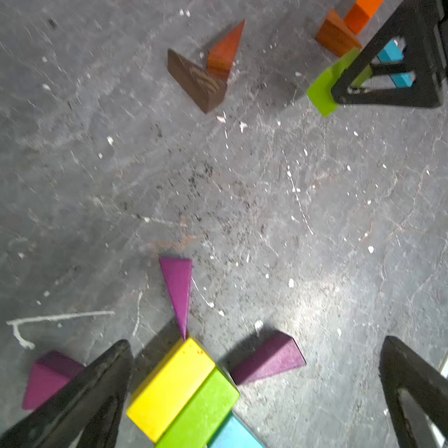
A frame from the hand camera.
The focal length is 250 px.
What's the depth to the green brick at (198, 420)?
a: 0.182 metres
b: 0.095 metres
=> a: 0.182 metres
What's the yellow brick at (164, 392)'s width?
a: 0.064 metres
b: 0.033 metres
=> b: 0.033 metres
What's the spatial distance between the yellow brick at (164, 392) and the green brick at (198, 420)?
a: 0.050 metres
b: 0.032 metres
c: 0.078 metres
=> b: 0.032 metres
